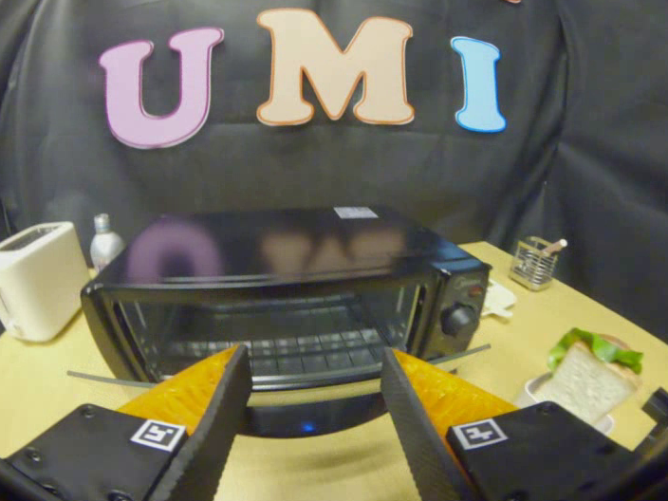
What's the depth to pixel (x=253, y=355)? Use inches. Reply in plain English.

Along the camera's viewing axis, pixel (x=253, y=355) is 12.8in out.

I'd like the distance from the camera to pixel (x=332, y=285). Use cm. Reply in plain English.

In camera coordinates, pixel (x=332, y=285) has a depth of 21.5cm.

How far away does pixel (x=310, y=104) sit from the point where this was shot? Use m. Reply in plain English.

Measured from the camera, pixel (x=310, y=104) is 0.585m away.

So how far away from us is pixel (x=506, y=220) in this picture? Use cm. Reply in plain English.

Seen from the camera, pixel (x=506, y=220) lies at a depth of 84.8cm.

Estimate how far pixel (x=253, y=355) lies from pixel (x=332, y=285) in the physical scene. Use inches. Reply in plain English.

The distance from pixel (x=332, y=285) to pixel (x=253, y=355) is 7.0in.

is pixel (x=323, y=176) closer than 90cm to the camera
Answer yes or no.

Yes

